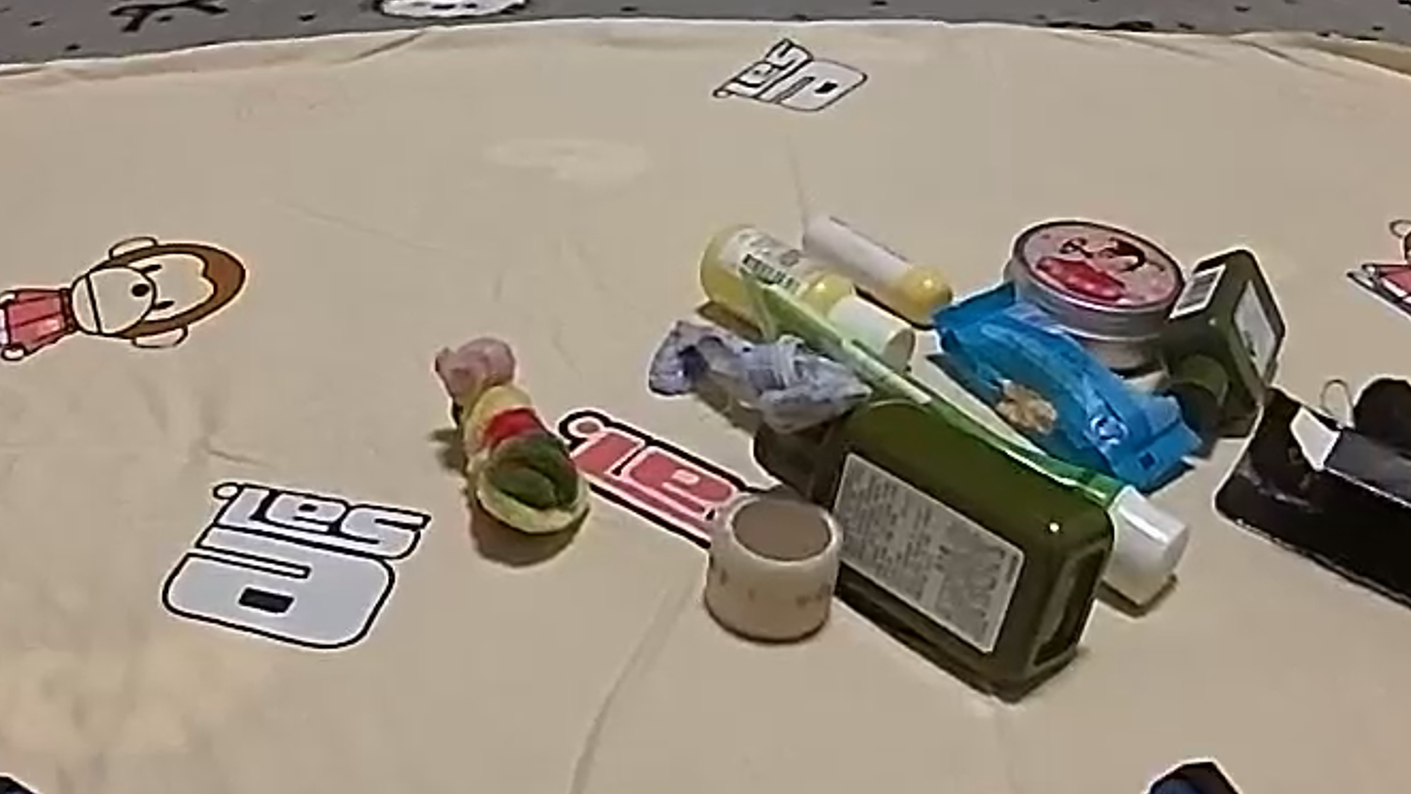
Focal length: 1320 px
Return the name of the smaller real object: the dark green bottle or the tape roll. The tape roll.
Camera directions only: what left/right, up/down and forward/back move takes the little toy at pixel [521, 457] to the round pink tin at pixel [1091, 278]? Right 20.0 centimetres, up 6.1 centimetres and forward 9.2 centimetres.
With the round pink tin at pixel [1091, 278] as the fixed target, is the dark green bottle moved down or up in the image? Up.
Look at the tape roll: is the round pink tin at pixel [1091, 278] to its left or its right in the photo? Right.
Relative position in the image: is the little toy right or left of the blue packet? Left.
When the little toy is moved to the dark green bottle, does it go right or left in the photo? Right.
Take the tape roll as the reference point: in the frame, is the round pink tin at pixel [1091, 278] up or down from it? Up.
